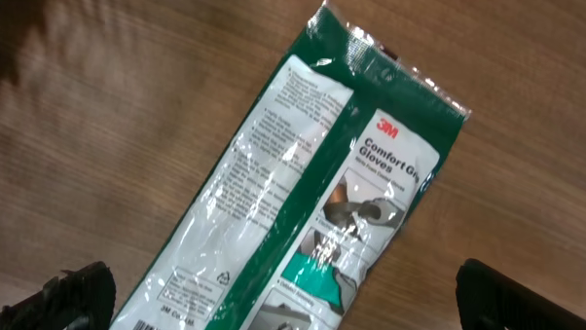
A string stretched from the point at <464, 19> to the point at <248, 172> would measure 214 millimeters.
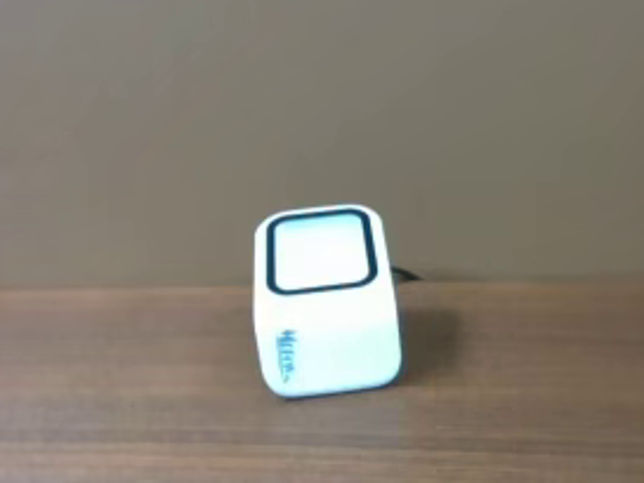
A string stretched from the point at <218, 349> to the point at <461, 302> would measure 187 millimeters.
